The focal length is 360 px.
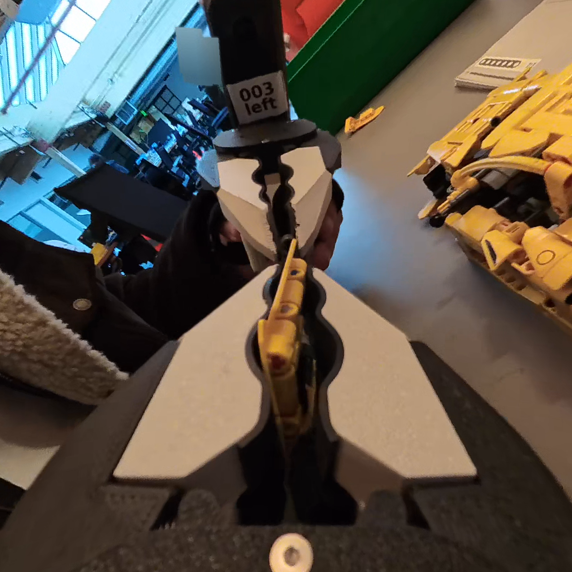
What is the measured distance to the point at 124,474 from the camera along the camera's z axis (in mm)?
63

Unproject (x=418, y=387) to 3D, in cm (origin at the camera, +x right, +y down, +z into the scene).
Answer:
(3.0, 2.3, 7.9)

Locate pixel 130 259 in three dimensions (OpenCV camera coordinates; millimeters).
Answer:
(-1220, -193, 2948)

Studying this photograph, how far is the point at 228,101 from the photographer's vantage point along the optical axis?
26.6 cm

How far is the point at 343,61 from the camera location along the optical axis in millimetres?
520

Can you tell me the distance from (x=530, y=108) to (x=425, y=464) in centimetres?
16.4

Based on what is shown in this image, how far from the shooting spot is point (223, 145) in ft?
0.810

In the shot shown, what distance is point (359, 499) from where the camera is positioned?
7.1 cm

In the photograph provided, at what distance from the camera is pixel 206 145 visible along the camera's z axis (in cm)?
488.2

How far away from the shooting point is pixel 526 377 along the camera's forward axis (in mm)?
152

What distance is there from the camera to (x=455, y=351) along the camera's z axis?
0.612 feet

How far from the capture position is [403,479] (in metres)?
0.060

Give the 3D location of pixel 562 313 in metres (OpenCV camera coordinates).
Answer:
(0.110, 0.011, 0.138)
